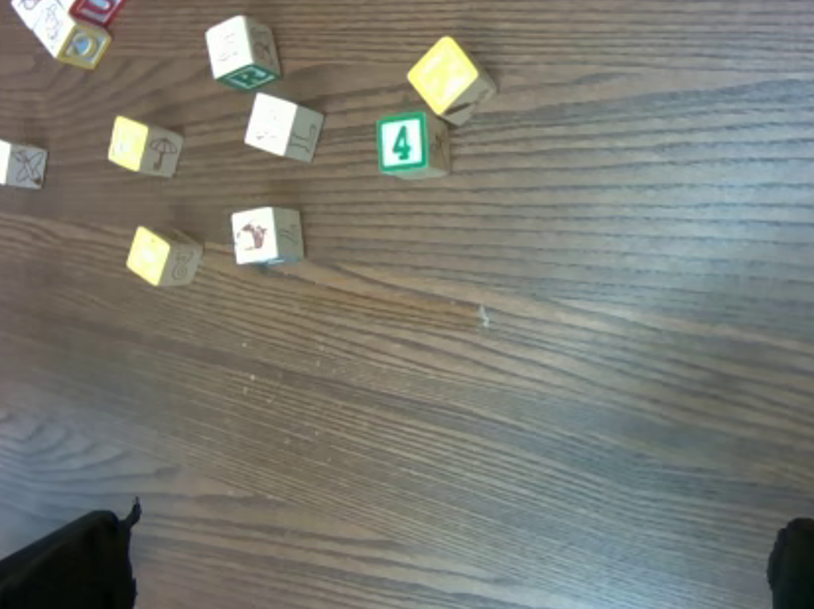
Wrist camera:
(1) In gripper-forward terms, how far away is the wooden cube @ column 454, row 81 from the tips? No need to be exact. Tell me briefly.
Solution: Roughly 11 inches.
